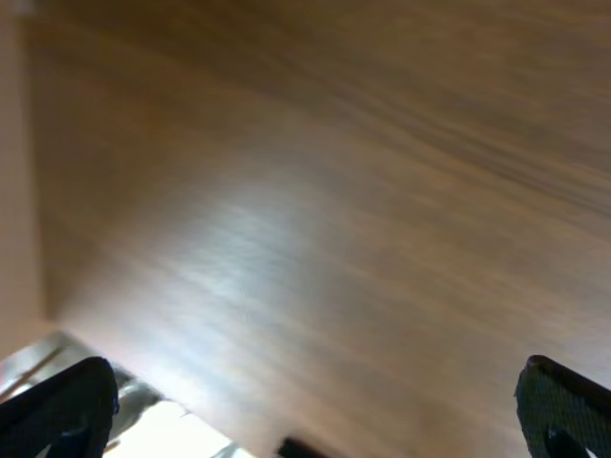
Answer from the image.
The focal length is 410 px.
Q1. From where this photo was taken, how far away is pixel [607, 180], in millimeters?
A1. 219mm or so.

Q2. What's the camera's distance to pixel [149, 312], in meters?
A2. It's roughly 0.446m from the lens.

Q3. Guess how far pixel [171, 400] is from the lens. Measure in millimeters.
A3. Around 488mm.

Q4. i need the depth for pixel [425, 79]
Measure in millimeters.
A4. Depth: 244mm.

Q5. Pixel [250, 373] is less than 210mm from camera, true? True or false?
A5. false

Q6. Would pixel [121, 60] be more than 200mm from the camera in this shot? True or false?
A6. true

